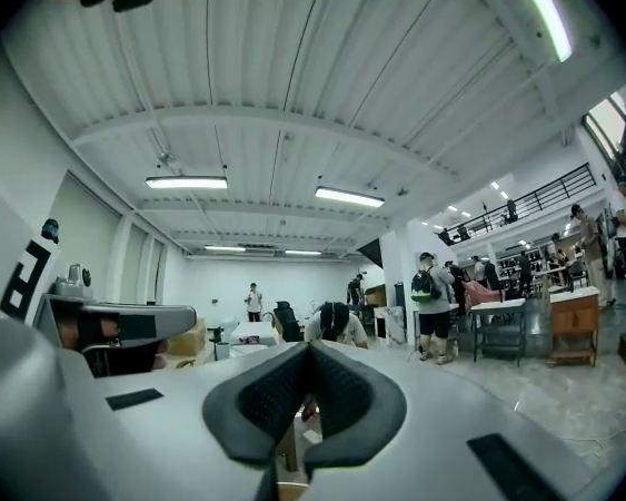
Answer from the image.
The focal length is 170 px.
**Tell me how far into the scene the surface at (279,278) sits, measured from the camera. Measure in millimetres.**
5196mm

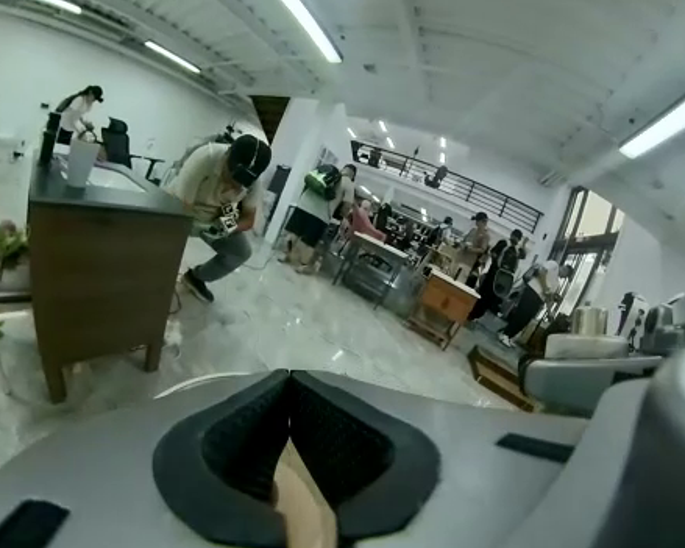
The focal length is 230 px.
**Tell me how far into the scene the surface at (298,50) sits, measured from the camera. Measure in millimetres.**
2465mm

